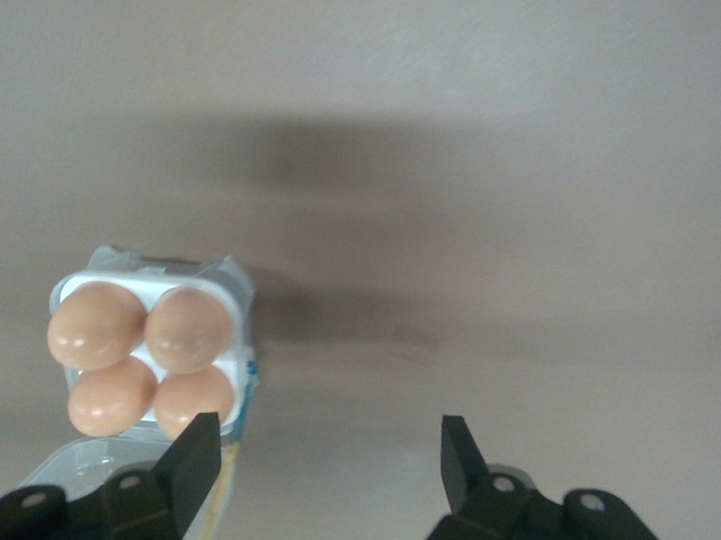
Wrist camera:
<question>camera distance: the point at (702, 405) less than the point at (356, 64)? Return a boolean.</question>
<answer>False</answer>
<question>camera distance: the point at (199, 494) less than the point at (473, 114)? Return a boolean.</question>
<answer>True</answer>
<question>camera distance: the point at (540, 494) less than the point at (692, 250)? Return a boolean.</question>
<answer>True</answer>
<question>What's the range from the camera to the point at (590, 242)?</question>
<answer>0.233 meters</answer>
